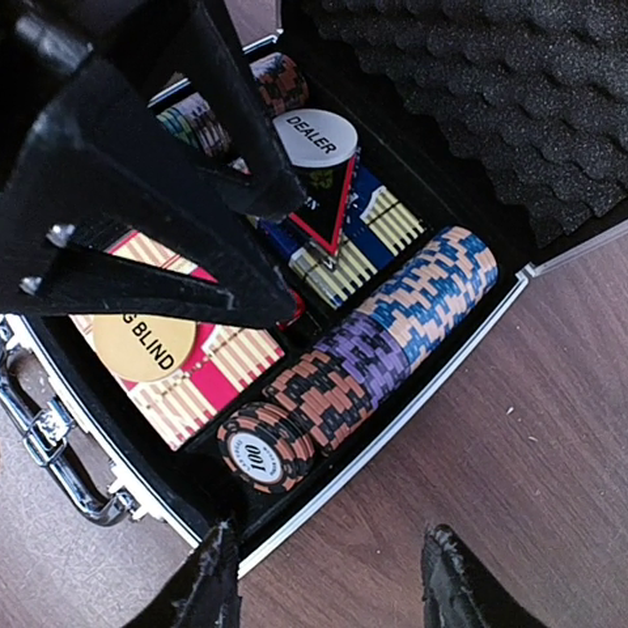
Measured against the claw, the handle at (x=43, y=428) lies left.
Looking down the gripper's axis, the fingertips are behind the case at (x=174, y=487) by 6 cm.
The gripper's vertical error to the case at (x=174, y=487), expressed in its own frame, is 4 cm down.
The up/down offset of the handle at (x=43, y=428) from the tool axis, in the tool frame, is 3 cm down.
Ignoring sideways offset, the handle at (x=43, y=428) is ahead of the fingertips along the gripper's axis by 7 cm.
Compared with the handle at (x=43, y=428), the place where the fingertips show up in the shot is lower.
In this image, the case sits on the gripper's left.
